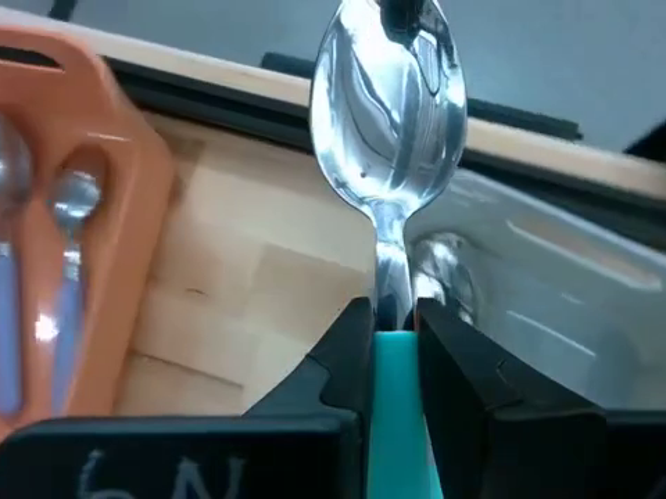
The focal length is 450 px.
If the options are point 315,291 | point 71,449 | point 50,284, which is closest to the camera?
point 71,449

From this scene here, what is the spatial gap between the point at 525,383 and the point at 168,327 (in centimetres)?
22.1

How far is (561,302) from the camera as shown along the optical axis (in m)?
0.205

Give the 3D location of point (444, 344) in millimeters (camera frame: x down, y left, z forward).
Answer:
(17, -20, 80)

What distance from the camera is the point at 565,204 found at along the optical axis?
21.1cm

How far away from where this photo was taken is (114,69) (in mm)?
266

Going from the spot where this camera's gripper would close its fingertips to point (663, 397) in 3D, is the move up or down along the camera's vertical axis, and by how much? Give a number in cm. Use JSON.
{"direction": "down", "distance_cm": 4.5}

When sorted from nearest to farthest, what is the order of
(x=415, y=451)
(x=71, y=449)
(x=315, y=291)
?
(x=71, y=449), (x=415, y=451), (x=315, y=291)

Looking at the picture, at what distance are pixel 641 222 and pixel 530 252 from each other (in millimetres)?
55

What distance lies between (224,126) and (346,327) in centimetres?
20.6

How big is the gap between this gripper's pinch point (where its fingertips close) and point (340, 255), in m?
0.132

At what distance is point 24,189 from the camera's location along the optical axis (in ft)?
0.871

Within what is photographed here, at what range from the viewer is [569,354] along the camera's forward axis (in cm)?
20.3

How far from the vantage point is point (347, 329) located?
8.7 centimetres

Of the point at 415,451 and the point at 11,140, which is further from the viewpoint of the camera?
the point at 11,140

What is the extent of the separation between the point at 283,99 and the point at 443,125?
6.29 inches

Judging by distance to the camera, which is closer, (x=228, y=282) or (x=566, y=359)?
(x=566, y=359)

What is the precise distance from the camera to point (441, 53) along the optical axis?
0.107 meters

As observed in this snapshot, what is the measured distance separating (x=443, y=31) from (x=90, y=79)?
0.173 metres

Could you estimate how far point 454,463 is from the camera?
0.077 metres

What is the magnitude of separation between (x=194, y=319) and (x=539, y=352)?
0.177 metres

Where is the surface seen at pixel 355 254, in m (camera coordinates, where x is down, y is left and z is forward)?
(0.002, -0.012, 0.238)

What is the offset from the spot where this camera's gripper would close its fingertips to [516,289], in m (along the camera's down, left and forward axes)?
(0.001, -0.070, 0.101)

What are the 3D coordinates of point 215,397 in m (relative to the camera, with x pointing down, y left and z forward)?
(0.077, 0.061, 0.240)

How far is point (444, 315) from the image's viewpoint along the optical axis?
95 mm

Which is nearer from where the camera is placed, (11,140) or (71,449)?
(71,449)

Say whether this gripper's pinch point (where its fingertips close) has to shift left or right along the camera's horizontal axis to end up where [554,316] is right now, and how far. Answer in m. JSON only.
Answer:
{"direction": "right", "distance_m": 0.087}
